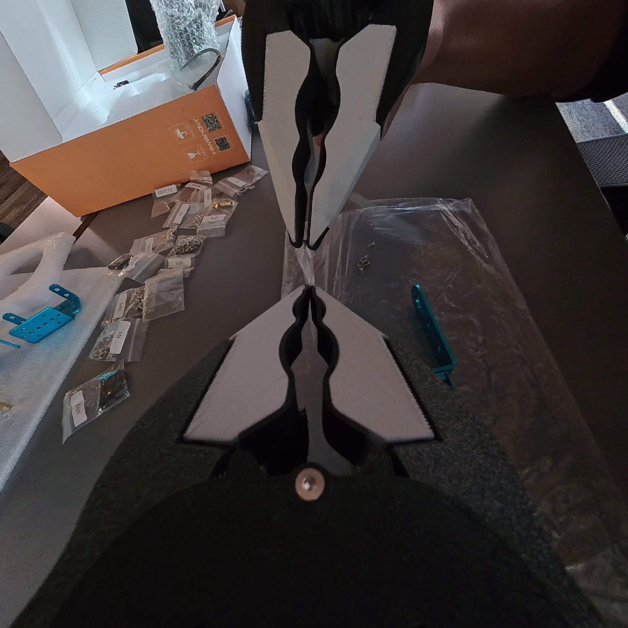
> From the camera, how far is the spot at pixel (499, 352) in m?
0.166 m
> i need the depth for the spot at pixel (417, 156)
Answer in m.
0.282 m
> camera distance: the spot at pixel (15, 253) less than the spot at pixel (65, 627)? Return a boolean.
false
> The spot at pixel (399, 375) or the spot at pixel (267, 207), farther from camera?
the spot at pixel (267, 207)
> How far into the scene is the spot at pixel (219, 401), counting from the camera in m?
0.073 m
